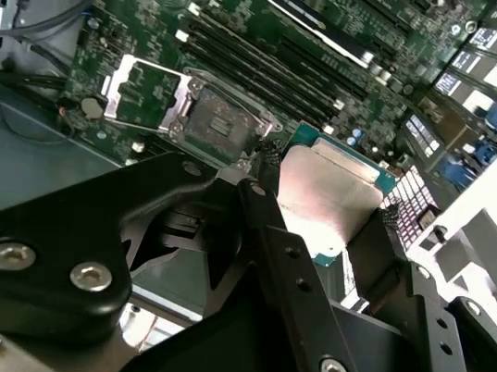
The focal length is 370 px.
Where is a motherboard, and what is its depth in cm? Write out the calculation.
Location: (208, 79)
Edge pixels: (67, 83), (429, 83)
Apparent size = 429 − 67 = 362 px
Real size ≈ 33.5 cm
Distance = focal length × real size / apparent size = 370 × 33.5 / 362 = 34.2 cm
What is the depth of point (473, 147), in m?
0.239
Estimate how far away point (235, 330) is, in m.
0.070
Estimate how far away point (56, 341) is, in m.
0.059
